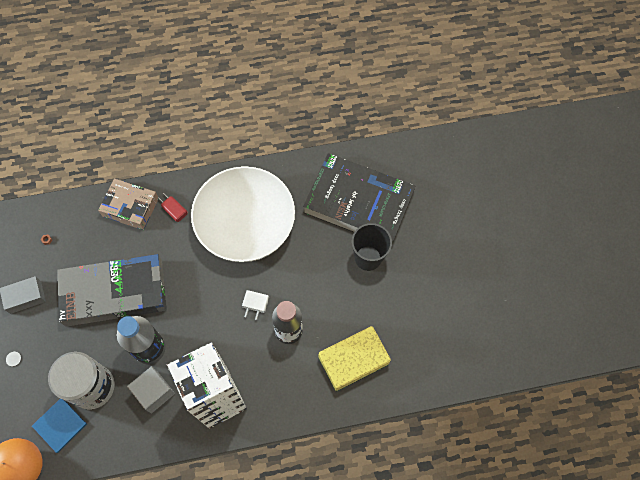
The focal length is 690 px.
Operator: The bowl located at (243, 214) or the can located at (81, 380), farther from camera?
Robot: the bowl
Operator: Point (221, 188) or point (534, 25), farther from camera?
Robot: point (534, 25)
Operator: Point (230, 148) or the block located at (151, 390), farther from camera?
Robot: point (230, 148)
Operator: Point (262, 216) or the bottle located at (140, 339), farther from camera?
Robot: point (262, 216)
Operator: Point (167, 37) or point (349, 208), farther from camera?
Robot: point (167, 37)
Operator: Could you estimate how far point (160, 387) is from the camera in m?
Robot: about 1.11 metres
Operator: What is the direct line distance between the bottle located at (140, 339) and the block located at (151, 390) in m?
Robot: about 0.10 metres
